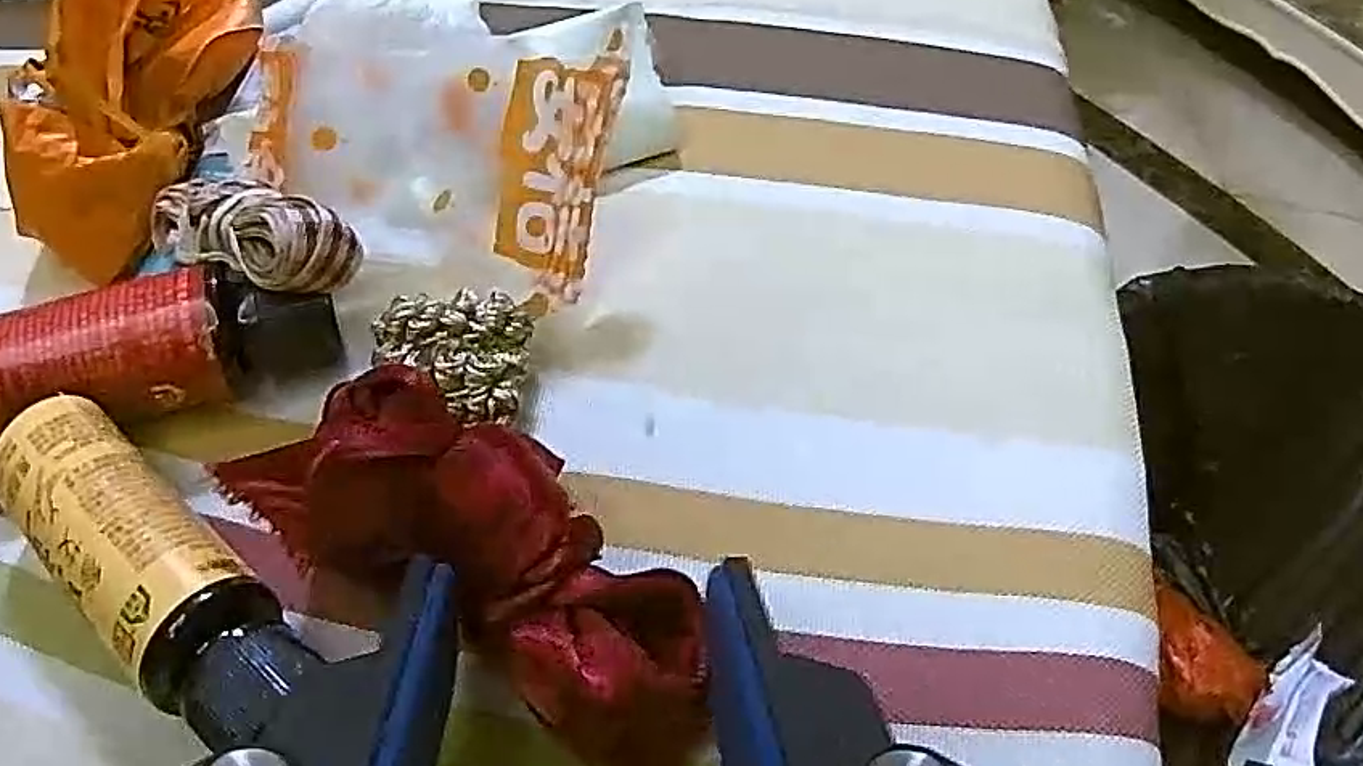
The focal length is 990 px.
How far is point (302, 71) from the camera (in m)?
0.177
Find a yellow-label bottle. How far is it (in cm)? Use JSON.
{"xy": [116, 530], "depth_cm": 12.3}
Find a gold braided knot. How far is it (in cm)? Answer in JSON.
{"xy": [462, 346], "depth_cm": 15.9}
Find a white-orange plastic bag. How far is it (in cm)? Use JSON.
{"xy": [454, 137], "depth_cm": 17.3}
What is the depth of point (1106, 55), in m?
1.343
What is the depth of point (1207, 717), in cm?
26.3
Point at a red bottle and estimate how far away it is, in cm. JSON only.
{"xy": [100, 362], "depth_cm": 15.0}
